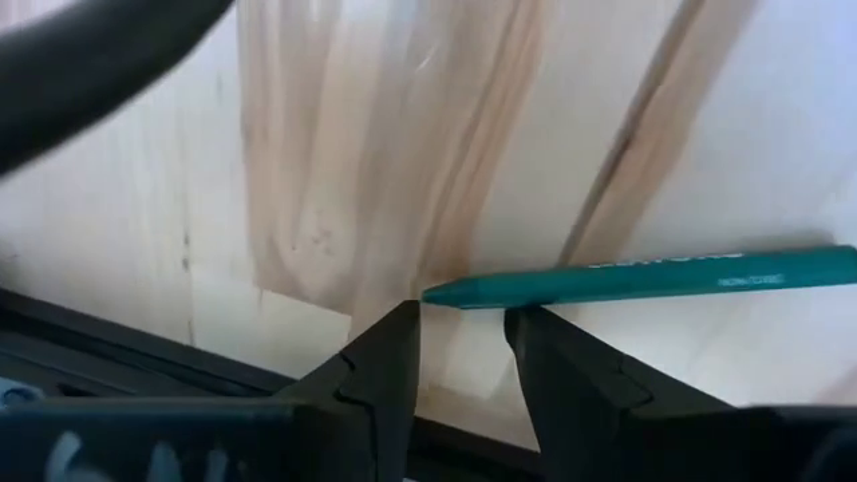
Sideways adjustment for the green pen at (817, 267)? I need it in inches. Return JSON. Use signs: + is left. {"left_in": -2.5}
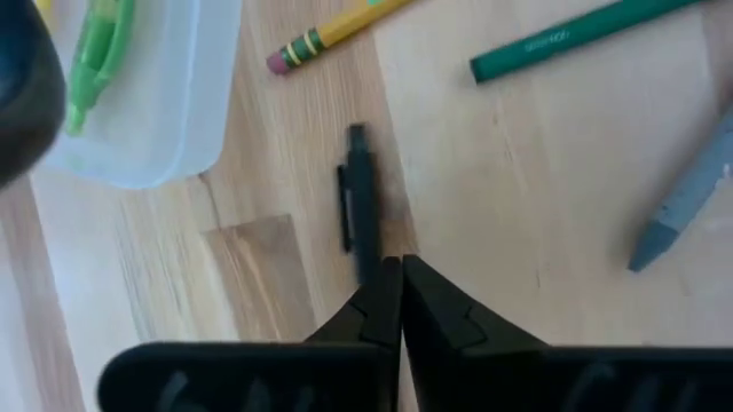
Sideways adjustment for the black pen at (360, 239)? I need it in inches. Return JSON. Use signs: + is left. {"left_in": 0.5}
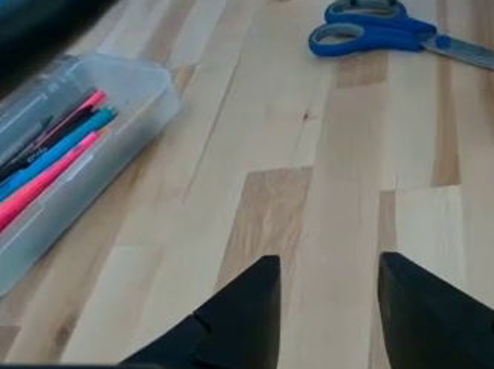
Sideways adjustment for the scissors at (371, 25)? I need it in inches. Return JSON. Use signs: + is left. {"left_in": -2.1}
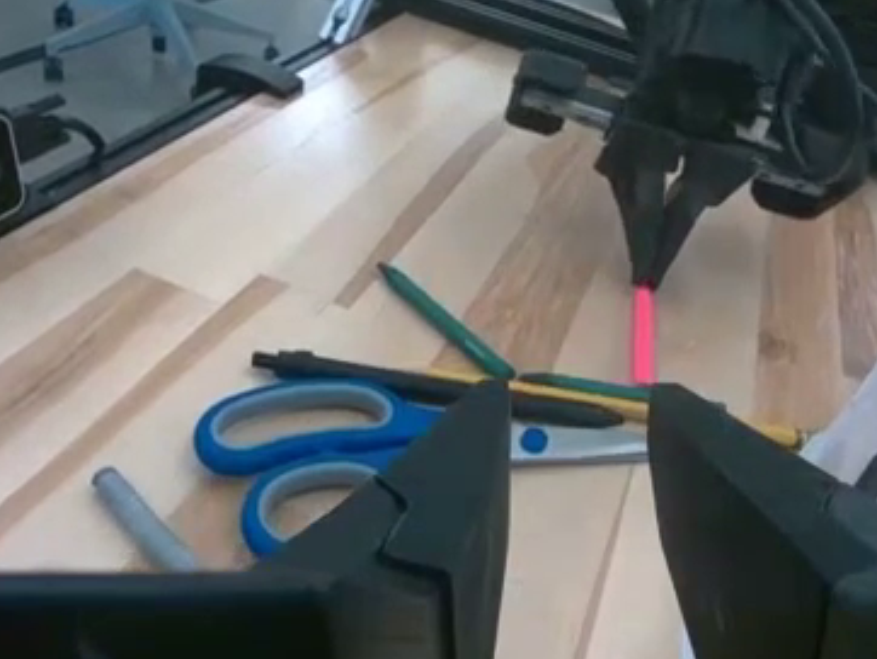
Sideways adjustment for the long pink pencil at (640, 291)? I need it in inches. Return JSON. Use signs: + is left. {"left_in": -2.2}
